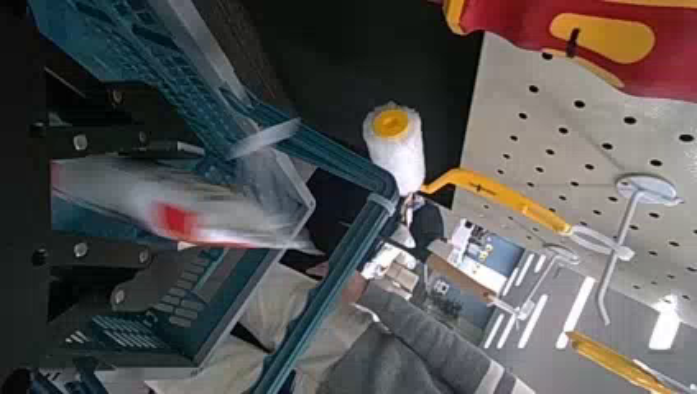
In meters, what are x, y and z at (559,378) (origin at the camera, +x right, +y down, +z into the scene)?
(2.014, 1.716, 3.410)

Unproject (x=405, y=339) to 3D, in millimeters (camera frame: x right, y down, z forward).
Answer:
(129, 329, 846)

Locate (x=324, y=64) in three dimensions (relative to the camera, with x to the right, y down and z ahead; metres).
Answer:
(-0.028, -0.146, 0.381)

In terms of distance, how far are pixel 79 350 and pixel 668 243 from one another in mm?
449

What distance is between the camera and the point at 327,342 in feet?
2.678

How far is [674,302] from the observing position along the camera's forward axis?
360mm

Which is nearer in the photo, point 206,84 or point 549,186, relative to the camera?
point 206,84

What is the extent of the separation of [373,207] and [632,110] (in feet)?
0.533

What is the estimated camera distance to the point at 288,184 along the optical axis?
0.327 metres

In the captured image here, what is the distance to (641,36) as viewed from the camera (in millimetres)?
93

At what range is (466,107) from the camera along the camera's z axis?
31.6 cm

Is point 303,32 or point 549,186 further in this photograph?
point 303,32

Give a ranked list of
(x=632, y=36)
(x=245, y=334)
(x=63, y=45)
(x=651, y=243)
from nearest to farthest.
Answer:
(x=632, y=36) < (x=63, y=45) < (x=651, y=243) < (x=245, y=334)

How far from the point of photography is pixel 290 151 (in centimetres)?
23.6

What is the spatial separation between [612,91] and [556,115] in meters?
0.040

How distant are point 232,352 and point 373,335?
34.8 centimetres

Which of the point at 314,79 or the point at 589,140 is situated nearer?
the point at 589,140

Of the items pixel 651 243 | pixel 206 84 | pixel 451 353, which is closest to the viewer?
pixel 206 84

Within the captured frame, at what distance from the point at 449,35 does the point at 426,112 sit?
0.353 feet

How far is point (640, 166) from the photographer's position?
0.781 feet

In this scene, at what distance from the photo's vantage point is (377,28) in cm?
28.9

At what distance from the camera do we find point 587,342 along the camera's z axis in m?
0.354

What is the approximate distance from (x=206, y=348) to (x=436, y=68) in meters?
0.322
